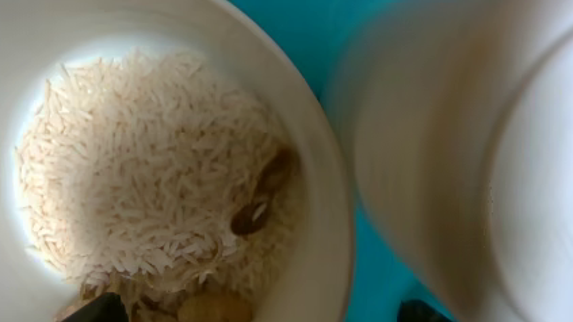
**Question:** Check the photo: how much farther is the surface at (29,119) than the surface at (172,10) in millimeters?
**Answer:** 33 millimetres.

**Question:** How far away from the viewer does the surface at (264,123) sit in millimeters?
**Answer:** 120 millimetres.

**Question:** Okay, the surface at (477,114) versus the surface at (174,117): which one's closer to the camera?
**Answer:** The surface at (477,114).

